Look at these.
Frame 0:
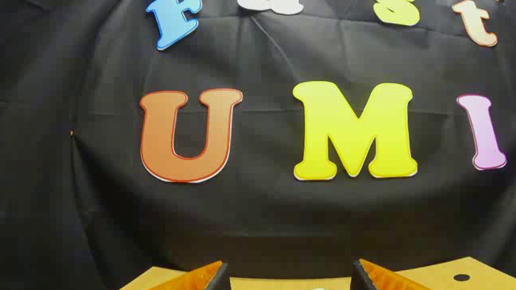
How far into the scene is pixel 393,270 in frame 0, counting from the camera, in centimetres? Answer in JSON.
{"value_cm": 59.4}

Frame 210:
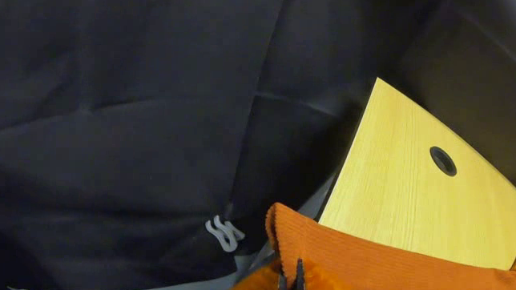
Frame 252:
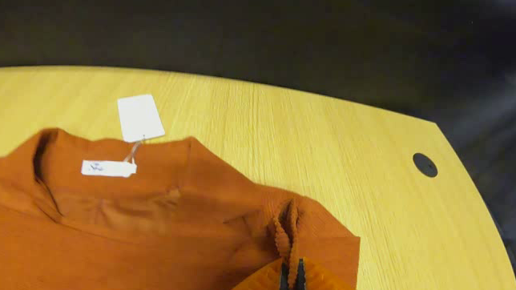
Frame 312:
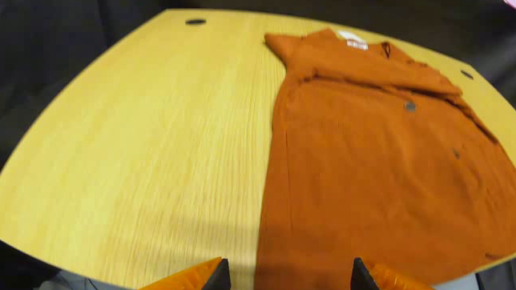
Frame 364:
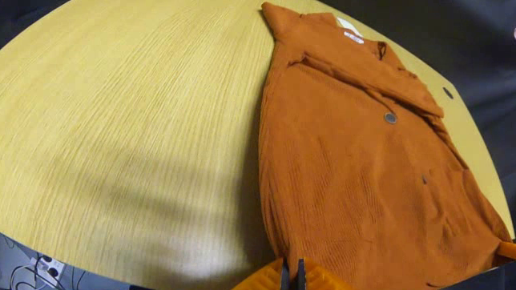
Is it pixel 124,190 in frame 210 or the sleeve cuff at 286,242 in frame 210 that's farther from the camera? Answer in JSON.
{"value": "pixel 124,190 in frame 210"}

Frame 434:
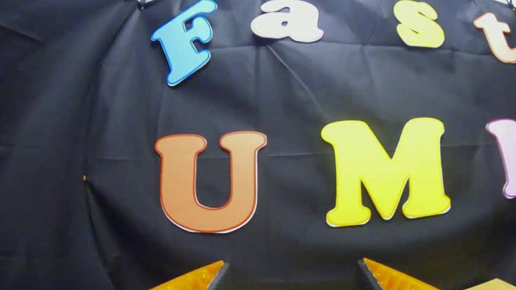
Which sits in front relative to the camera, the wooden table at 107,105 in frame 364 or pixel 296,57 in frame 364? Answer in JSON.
{"value": "wooden table at 107,105 in frame 364"}

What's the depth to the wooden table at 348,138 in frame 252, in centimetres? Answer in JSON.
{"value_cm": 33.3}

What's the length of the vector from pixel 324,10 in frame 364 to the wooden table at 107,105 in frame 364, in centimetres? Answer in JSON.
{"value_cm": 60.7}

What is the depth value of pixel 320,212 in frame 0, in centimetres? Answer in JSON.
{"value_cm": 62.9}

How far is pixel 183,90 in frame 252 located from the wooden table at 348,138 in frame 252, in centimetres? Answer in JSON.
{"value_cm": 23.3}

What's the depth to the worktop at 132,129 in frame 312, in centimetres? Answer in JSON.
{"value_cm": 28.1}

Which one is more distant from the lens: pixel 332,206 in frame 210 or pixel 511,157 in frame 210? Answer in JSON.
{"value": "pixel 511,157 in frame 210"}

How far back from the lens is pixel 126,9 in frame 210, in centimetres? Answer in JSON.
{"value_cm": 24.2}

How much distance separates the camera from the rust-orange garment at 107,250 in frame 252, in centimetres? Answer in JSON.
{"value_cm": 16.0}

